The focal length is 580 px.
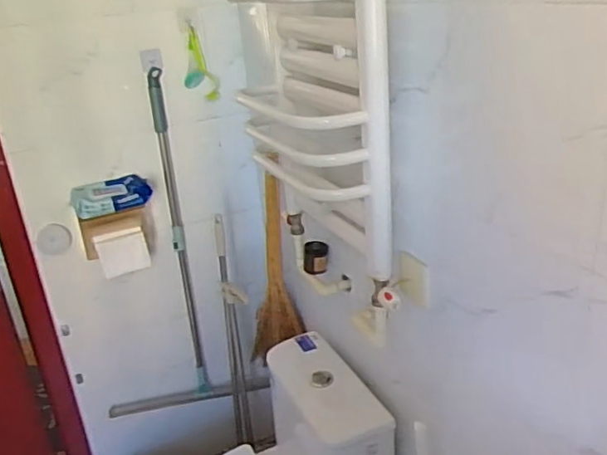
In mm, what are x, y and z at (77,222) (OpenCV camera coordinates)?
(-593, -12, 1530)

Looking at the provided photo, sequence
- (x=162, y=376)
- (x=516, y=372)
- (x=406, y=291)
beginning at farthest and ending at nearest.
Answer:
(x=162, y=376) > (x=406, y=291) > (x=516, y=372)

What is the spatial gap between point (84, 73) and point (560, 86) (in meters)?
1.190

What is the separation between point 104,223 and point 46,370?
513mm

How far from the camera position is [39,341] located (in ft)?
5.631

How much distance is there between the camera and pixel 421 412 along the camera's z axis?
1.231m

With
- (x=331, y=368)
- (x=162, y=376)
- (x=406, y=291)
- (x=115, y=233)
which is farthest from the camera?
(x=162, y=376)

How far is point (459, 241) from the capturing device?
3.069 feet

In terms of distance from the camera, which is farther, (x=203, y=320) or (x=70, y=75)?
(x=203, y=320)

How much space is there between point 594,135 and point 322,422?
906mm

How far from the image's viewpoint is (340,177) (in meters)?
1.301

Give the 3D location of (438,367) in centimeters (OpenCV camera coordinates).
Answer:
(26.6, 27.5, 114.7)

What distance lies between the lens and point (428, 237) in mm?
1028

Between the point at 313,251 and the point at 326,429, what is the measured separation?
0.414 meters

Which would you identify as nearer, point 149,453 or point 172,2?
point 172,2

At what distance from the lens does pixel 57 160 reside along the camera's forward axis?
1.502 metres

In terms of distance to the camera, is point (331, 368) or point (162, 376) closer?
point (331, 368)

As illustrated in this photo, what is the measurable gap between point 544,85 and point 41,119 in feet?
4.014

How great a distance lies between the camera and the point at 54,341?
1756 millimetres

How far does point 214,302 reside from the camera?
188.5 centimetres

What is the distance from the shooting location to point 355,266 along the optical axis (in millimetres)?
1363

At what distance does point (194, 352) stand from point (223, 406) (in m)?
0.267

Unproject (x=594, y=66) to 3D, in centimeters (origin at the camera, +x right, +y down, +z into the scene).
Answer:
(31.4, -17.4, 62.9)
